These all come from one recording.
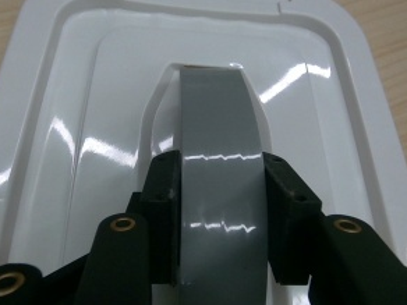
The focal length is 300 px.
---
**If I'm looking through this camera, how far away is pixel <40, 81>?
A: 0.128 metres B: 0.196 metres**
A

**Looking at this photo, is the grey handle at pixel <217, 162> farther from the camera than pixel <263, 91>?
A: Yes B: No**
B

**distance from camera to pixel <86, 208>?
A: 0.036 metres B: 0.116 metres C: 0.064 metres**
B

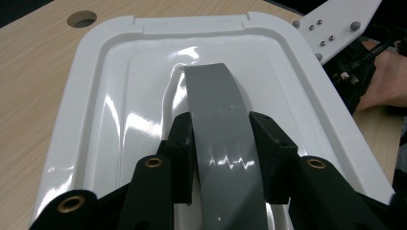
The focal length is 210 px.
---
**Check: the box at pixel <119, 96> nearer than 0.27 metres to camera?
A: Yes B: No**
A

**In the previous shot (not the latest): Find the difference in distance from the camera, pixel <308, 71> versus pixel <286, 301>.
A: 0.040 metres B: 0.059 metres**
B

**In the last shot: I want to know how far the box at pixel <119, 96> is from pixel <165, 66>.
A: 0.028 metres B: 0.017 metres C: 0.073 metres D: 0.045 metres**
D

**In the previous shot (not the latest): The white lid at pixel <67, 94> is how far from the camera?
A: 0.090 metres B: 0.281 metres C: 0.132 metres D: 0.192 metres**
C

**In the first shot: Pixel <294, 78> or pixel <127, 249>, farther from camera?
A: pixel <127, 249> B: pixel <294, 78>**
B

